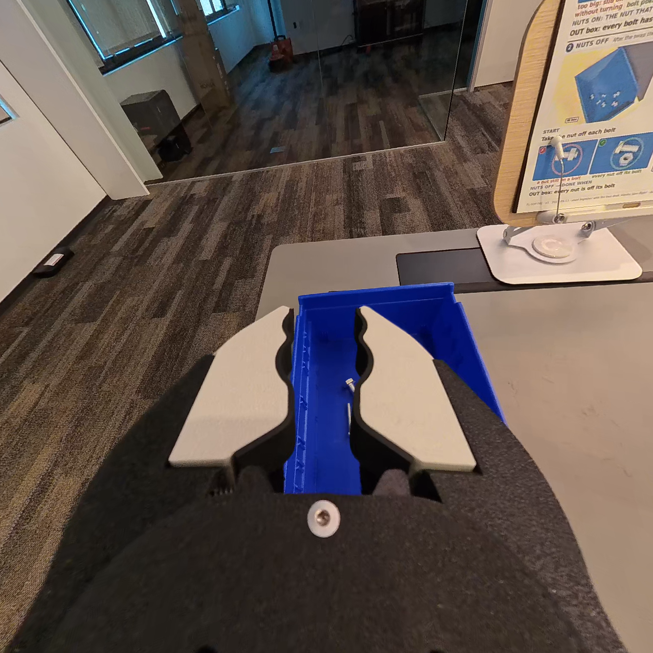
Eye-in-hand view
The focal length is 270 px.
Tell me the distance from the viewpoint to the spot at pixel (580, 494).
The depth is 29.7 cm.
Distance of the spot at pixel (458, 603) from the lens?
Close to 4.0 cm.
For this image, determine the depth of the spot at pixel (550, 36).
I'd estimate 28.1 cm.
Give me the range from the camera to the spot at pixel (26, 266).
Maybe 200.3 cm.
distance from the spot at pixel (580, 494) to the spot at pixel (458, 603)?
Around 38.9 cm.
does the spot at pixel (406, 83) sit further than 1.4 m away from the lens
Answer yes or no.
Yes.
